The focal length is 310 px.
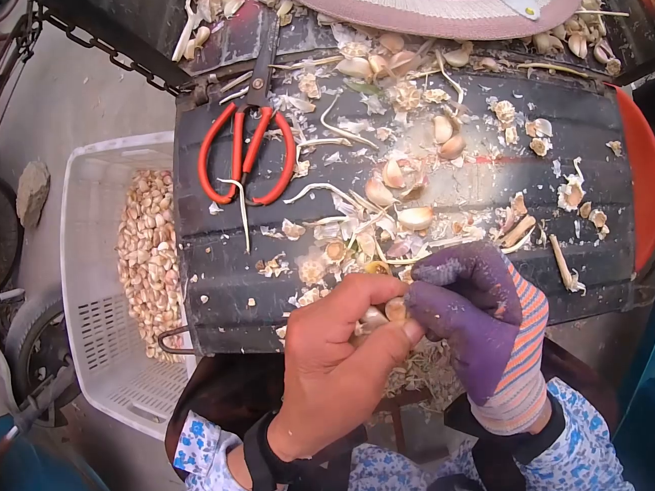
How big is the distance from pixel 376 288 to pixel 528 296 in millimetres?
88

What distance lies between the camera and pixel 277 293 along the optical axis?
0.293 meters

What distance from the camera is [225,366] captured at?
39.1cm

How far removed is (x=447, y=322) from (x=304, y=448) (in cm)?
12.0

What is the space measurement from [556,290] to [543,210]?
86 millimetres

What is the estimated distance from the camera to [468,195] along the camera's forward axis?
0.262 meters

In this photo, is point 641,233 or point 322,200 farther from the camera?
point 641,233

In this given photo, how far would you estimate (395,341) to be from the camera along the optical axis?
0.169m

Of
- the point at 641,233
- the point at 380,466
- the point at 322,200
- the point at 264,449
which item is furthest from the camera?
the point at 641,233

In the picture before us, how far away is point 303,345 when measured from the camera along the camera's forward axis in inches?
6.30

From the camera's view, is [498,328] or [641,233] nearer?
[498,328]

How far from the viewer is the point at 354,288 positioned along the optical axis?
0.562 feet

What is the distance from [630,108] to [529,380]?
84.4cm

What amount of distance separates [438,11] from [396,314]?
276mm

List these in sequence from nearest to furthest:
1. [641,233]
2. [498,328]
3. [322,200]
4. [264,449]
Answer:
[498,328], [264,449], [322,200], [641,233]

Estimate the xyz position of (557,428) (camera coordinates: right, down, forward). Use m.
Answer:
(0.162, 0.134, 0.148)

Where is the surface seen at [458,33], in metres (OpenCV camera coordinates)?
(0.109, -0.196, 0.213)

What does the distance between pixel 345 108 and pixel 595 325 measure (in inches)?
35.18

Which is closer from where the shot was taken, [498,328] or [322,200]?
[498,328]

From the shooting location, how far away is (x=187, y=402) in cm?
28.9

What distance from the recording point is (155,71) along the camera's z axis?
25.5cm

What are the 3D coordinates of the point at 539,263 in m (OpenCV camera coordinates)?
(0.209, 0.016, 0.255)

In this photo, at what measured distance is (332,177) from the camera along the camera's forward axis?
27.8 cm
